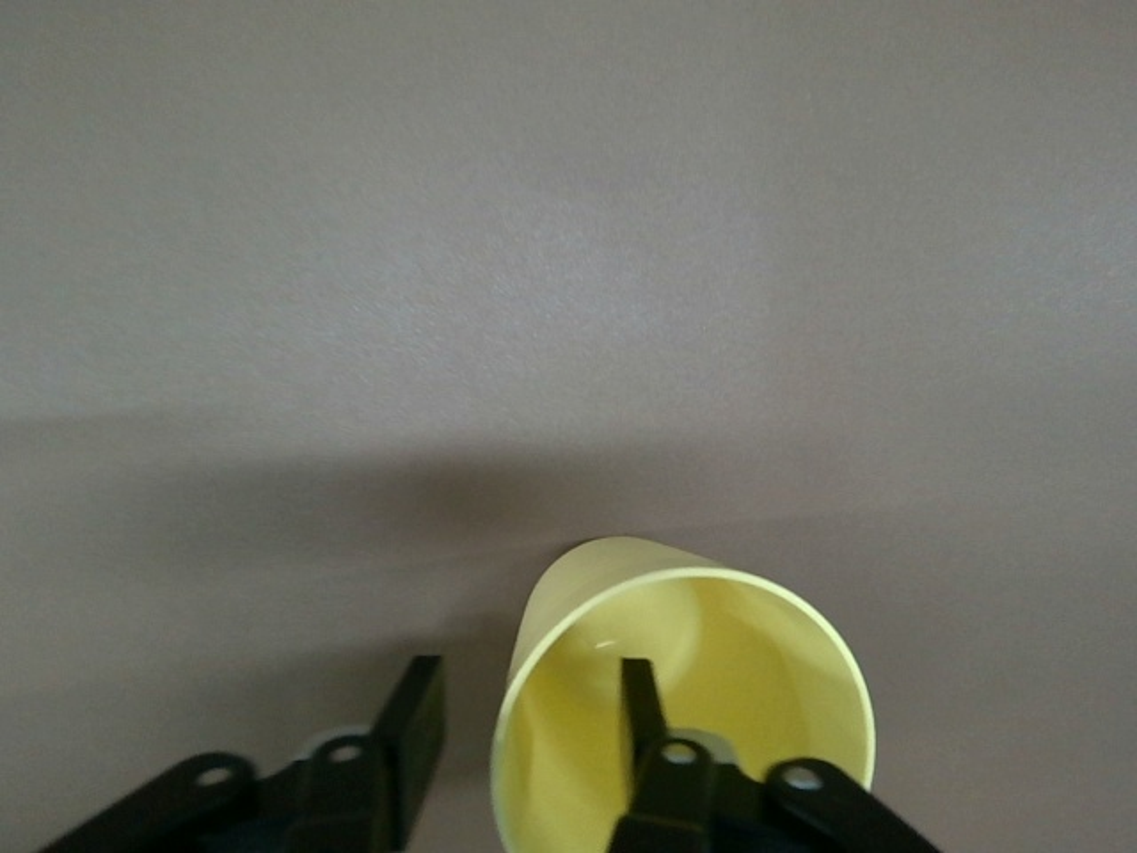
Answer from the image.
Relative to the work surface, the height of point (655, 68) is 0 cm.
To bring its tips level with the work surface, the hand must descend 5 cm.
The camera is 21 cm above the work surface.
